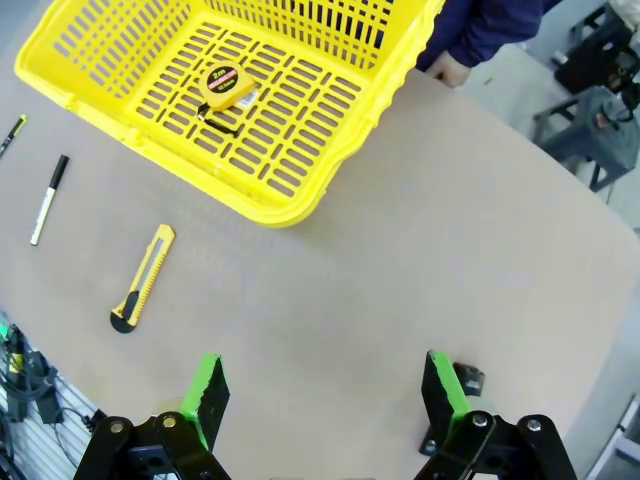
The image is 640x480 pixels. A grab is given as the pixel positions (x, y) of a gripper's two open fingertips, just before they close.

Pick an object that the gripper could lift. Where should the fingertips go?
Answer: [[131, 270], [158, 292]]

